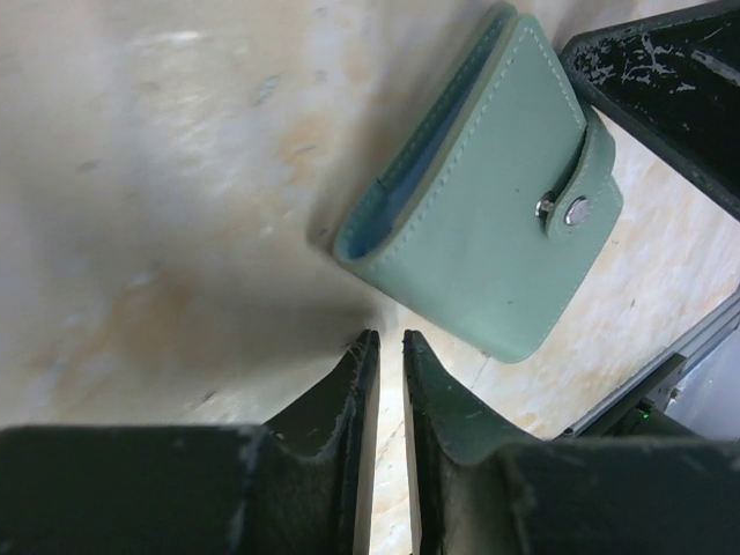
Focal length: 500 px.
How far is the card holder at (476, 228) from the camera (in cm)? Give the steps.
Actual span ≈ 7.3 cm
Edges: (421, 315), (572, 90)
Apparent span = √((572 - 421)² + (315 - 90)²) = 271 px
Distance = focal length × actual span / apparent span = 500 × 7.3 / 271 = 13.5 cm
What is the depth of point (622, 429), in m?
0.371
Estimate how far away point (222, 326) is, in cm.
11.6
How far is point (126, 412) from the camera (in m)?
0.109
